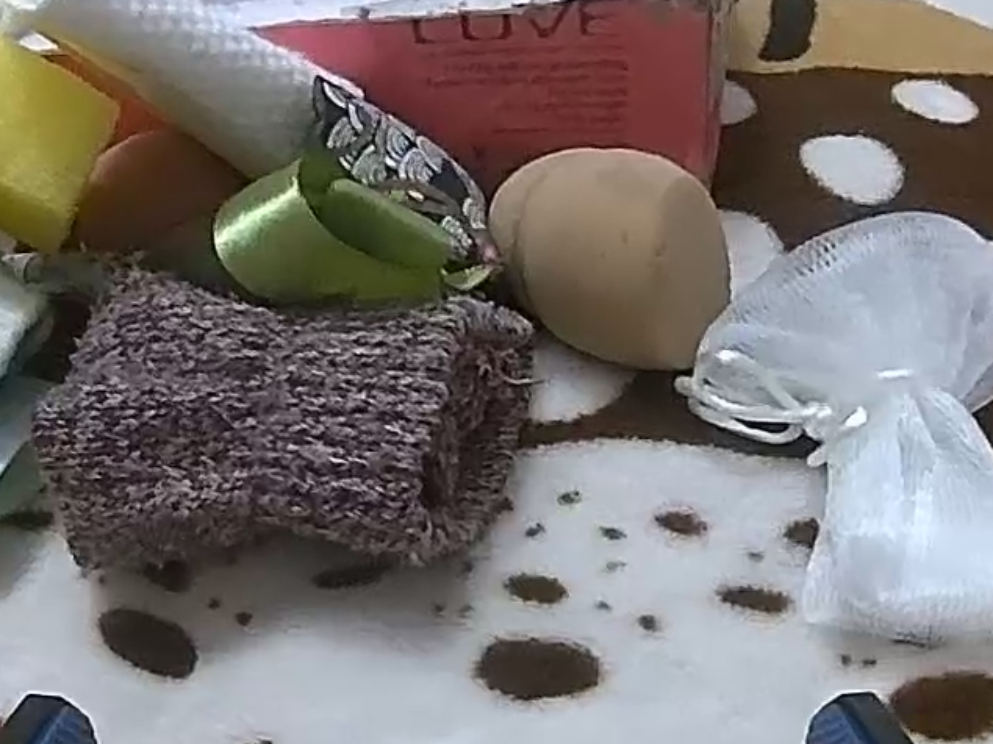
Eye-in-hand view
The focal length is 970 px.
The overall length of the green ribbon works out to 1.5in.
